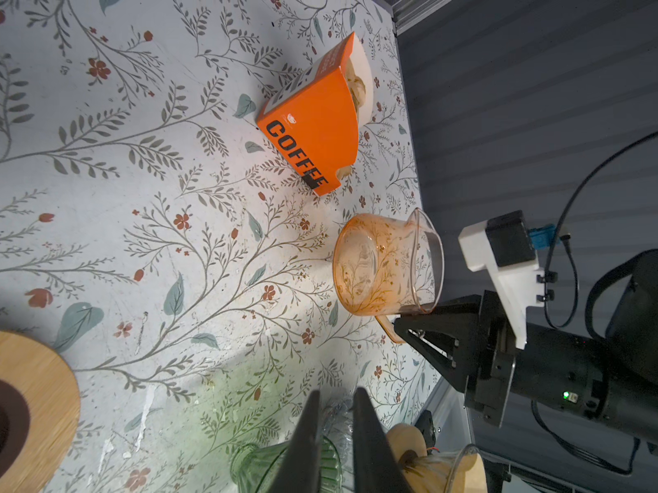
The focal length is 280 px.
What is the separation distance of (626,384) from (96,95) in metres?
0.415

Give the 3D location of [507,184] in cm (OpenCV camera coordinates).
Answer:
(35.7, -11.6, 54.2)

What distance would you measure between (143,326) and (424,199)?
60.5 cm

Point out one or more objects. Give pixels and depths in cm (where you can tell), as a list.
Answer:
- orange COFFEE box (313,127): 27.4 cm
- wooden ring (6,405)
- empty orange glass carafe (382,264)

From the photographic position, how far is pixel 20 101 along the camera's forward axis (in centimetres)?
17.7

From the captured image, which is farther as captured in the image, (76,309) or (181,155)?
(181,155)

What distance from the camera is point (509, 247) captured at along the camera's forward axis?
19.5cm

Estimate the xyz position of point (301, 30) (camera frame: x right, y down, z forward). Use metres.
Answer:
(-0.035, -0.261, 0.358)

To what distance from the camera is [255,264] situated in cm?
28.7

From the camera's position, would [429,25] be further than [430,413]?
Yes

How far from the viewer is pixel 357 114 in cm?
28.2

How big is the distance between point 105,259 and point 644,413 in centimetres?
37.8

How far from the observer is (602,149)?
0.443 metres

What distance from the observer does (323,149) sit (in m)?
0.291

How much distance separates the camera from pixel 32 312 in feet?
0.572

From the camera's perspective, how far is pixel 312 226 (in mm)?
350

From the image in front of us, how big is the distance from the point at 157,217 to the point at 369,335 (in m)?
0.315

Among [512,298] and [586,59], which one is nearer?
[512,298]
